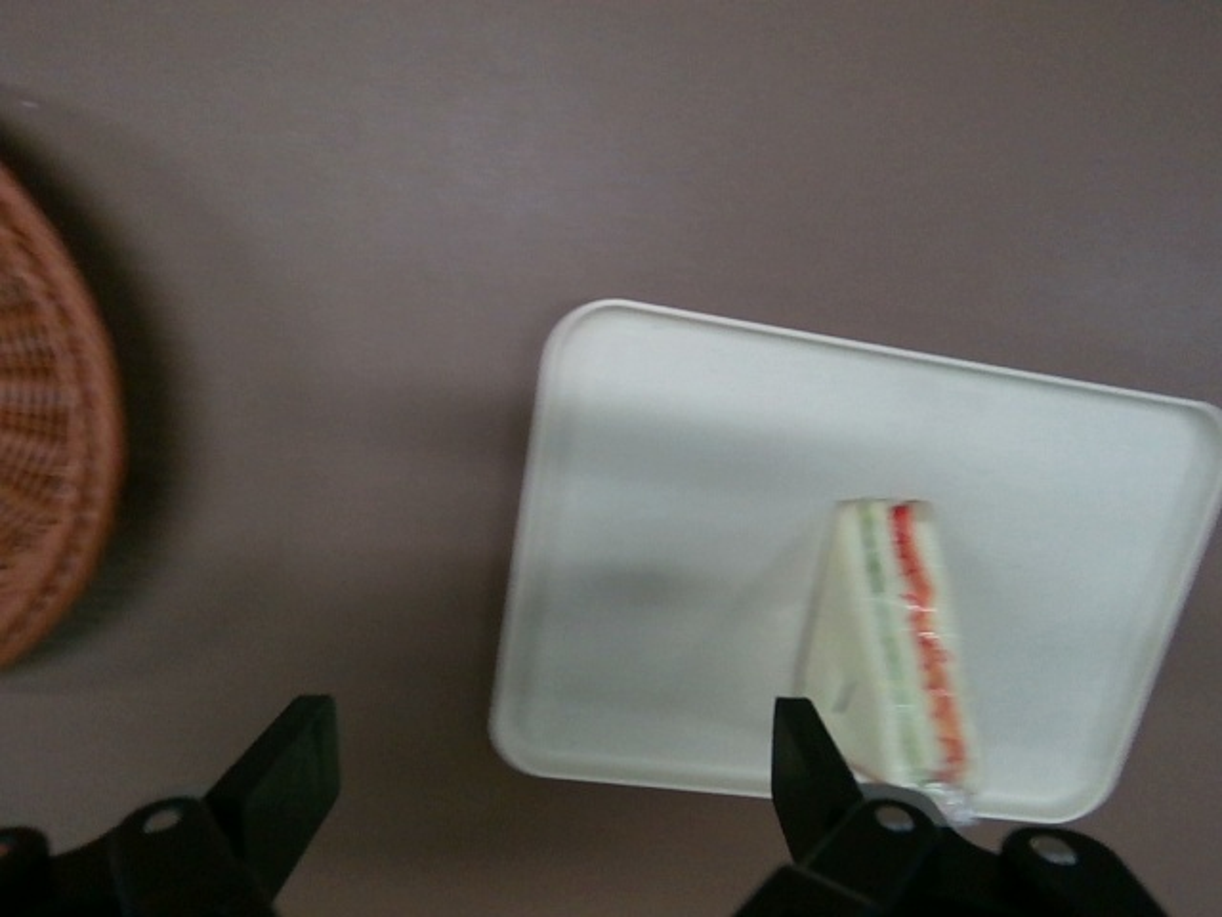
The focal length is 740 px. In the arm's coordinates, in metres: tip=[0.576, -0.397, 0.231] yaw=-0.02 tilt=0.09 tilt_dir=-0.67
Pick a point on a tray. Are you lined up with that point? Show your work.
Tray: pixel (690, 497)
Where the gripper would land: (558, 475)
Offset right in the picture ≈ 0.069 m
Offset up in the picture ≈ -0.014 m
Picture right, in the arm's axes = (cos(yaw), sin(yaw)) = (cos(-0.02), sin(-0.02)) = (1.000, -0.020)
Picture up, in the arm's axes = (-sin(yaw), cos(yaw)) = (0.020, 1.000)
Move = offset right · picture right + offset up · picture up = 0.069 · (1.000, -0.020) + (-0.014) · (0.020, 1.000) = (0.069, -0.015) m
Goal = tip + move = (0.576, -0.397) + (0.069, -0.015) = (0.645, -0.412) m
Distance to move = √(0.069² + (-0.015)²) = 0.071 m
Lined up (within 0.02 m)? 0.071 ≥ 0.02, so no
